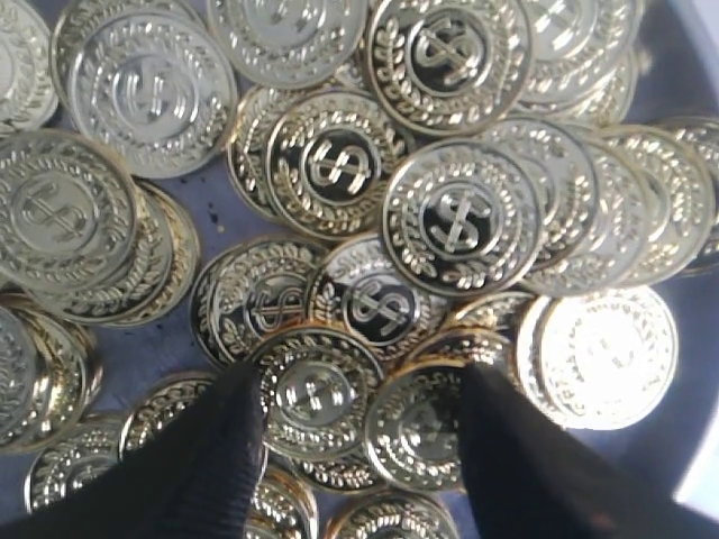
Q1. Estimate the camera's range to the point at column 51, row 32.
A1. ~114 millimetres

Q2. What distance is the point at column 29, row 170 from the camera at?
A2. ~115 millimetres

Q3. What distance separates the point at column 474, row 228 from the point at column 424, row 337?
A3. ~28 millimetres

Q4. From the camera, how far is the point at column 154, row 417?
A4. ~128 millimetres

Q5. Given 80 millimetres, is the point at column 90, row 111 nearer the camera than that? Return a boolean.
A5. false

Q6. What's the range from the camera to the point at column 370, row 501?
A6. ~135 millimetres

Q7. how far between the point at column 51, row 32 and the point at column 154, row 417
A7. ~86 millimetres

